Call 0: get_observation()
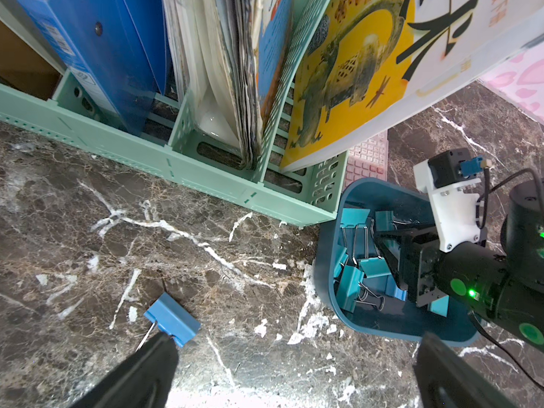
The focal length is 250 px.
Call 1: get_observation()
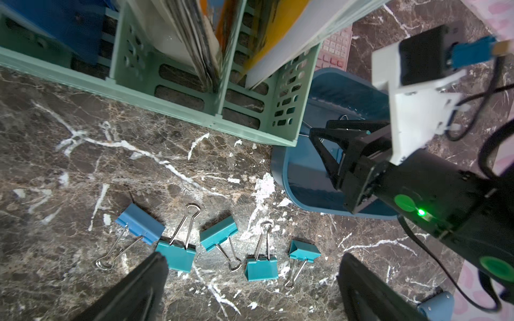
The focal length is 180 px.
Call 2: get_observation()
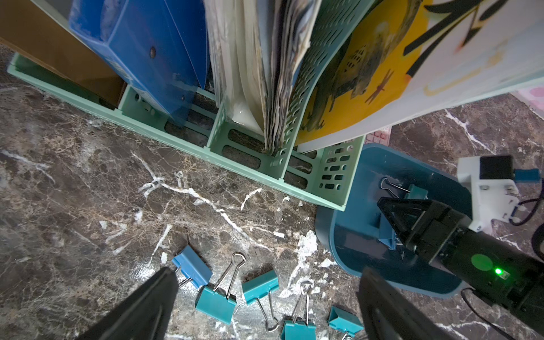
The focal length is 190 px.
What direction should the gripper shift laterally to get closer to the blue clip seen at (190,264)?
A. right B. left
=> B
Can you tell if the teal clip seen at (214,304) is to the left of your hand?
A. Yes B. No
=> A
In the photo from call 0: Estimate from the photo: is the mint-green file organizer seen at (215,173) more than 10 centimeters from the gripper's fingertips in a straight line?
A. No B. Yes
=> B
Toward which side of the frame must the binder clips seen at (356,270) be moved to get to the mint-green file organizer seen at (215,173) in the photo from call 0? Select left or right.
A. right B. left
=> B
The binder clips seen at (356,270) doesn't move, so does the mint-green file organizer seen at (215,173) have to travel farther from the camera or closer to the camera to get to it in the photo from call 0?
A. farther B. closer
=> A
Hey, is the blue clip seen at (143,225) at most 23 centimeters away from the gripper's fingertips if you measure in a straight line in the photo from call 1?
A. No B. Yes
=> B
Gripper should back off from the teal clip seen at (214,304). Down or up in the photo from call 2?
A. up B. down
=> A
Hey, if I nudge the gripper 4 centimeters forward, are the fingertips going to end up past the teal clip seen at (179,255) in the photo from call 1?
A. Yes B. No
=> B
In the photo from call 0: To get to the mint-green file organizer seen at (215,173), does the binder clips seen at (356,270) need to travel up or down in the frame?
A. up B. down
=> A
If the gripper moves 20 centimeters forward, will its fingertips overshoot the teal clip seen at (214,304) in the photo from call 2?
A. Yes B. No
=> A
